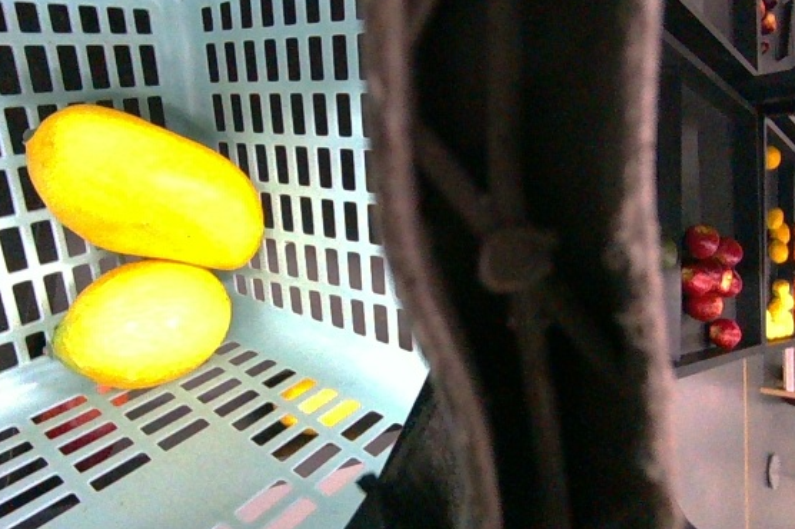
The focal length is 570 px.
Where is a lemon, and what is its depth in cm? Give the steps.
Location: (142, 325)
Opposite edges: (107, 273), (177, 378)
Size in pixels = sqrt((177 - 107)^2 + (378 - 273)^2) = 126 px
True size: about 5.9 cm
Distance from the camera = focal length * true size / size in pixels = 570 * 5.9 / 126 = 26.7 cm
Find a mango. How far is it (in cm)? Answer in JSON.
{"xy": [139, 188], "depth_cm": 23.9}
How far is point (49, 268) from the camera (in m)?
0.274
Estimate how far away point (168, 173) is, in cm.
24.5
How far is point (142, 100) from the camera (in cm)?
29.4
